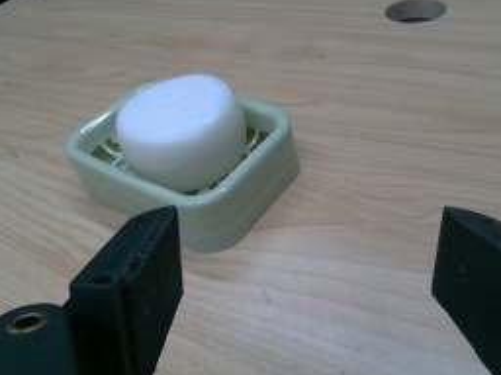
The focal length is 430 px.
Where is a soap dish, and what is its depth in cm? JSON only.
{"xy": [224, 208], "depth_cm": 20.0}
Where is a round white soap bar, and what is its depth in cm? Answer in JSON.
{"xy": [181, 122], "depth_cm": 20.7}
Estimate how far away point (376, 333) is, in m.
0.173
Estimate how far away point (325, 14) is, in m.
0.383
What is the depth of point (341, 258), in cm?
20.0
